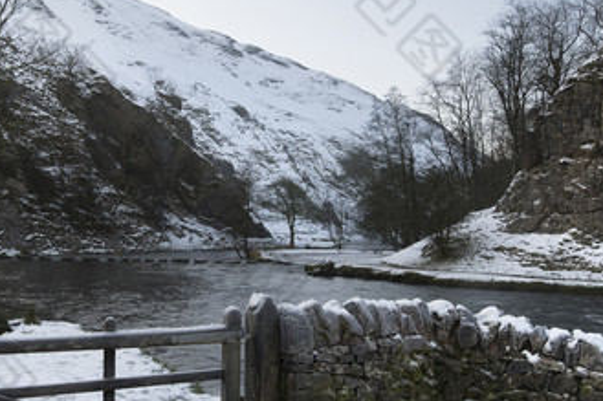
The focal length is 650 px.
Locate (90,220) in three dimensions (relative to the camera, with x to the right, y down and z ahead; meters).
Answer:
(-17.89, 1.72, 52.54)

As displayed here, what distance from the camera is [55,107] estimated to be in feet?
204

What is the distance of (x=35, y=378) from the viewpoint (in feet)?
27.6

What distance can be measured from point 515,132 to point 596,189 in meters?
13.2

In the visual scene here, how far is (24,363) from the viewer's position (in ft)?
30.8

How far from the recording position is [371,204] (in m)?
60.8

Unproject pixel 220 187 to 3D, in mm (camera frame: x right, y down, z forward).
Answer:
(-9642, -1476, 74584)

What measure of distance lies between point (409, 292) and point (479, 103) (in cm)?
2517

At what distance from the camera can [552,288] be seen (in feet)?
82.6

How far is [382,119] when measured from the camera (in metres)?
52.9

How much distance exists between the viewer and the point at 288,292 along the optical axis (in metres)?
26.0

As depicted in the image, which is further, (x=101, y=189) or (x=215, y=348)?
(x=101, y=189)

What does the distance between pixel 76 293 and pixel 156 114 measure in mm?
59252

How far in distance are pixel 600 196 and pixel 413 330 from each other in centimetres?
2612

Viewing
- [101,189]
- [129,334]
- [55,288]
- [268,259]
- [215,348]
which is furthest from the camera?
[101,189]

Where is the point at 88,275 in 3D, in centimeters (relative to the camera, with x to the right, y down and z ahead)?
(-991, 350, 2884)

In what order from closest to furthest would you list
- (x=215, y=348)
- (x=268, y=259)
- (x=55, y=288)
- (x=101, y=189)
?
(x=215, y=348)
(x=55, y=288)
(x=268, y=259)
(x=101, y=189)

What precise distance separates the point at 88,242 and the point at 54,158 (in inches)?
374

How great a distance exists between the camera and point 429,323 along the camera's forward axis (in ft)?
24.4

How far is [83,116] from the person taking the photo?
212ft

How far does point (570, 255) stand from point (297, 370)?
25.7 meters

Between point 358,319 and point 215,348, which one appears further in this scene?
point 215,348

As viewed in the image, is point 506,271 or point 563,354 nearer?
point 563,354
